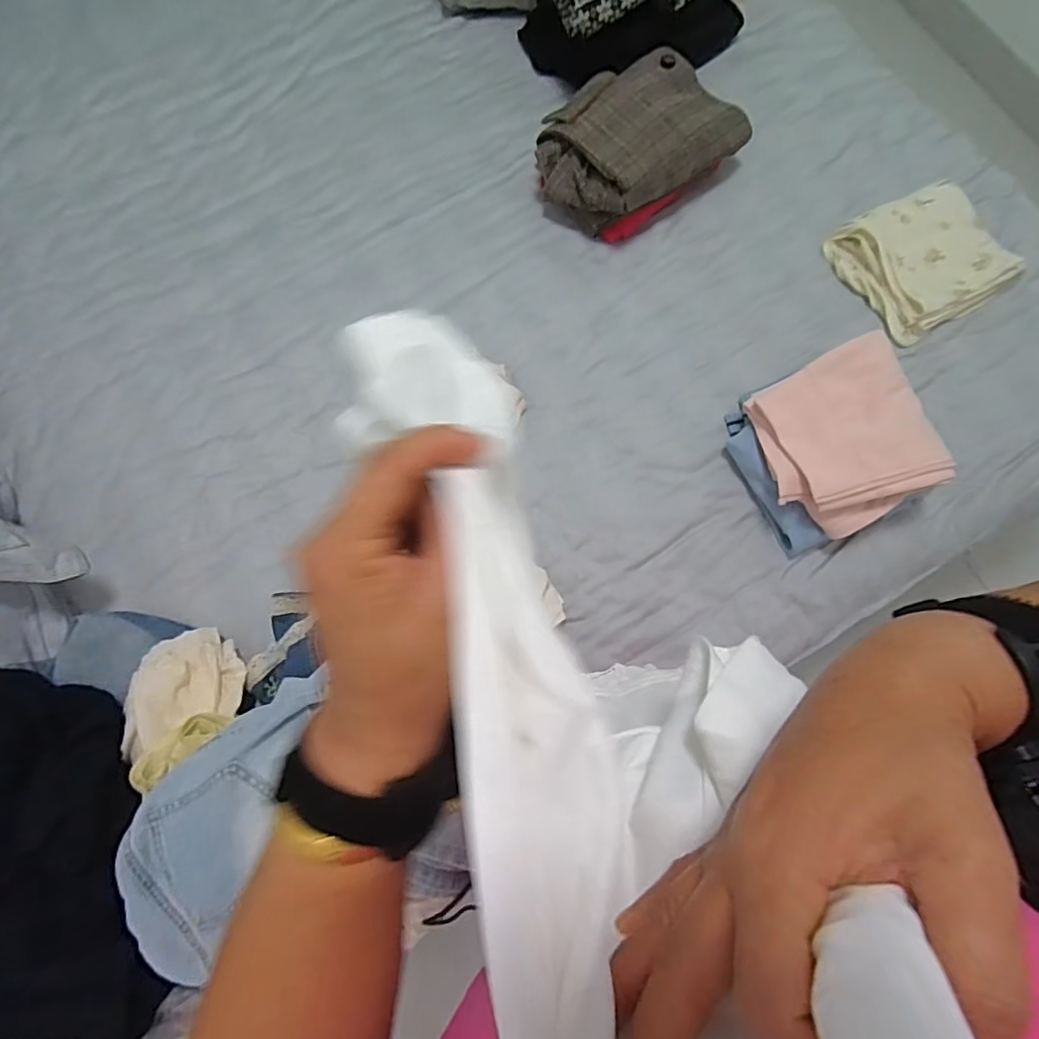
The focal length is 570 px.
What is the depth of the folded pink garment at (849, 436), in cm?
70.1
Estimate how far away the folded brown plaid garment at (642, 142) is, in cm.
84.4
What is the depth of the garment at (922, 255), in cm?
82.2
